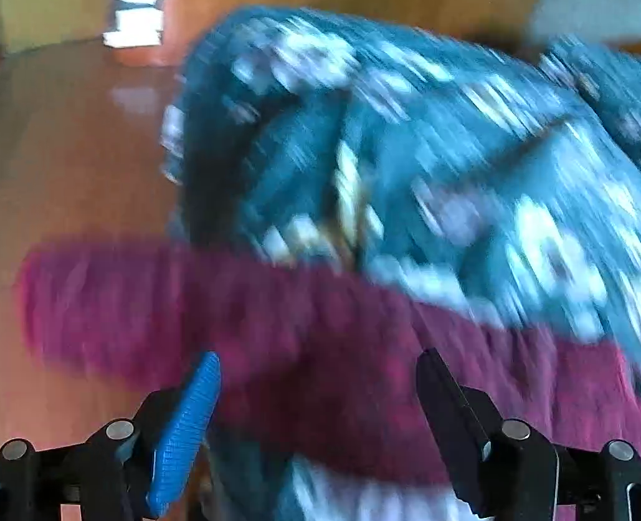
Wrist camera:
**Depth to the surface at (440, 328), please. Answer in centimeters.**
28.7

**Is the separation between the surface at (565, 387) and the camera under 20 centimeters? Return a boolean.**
False

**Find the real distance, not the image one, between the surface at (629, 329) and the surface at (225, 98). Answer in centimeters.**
64.9

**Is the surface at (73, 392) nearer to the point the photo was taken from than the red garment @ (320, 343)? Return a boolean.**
False

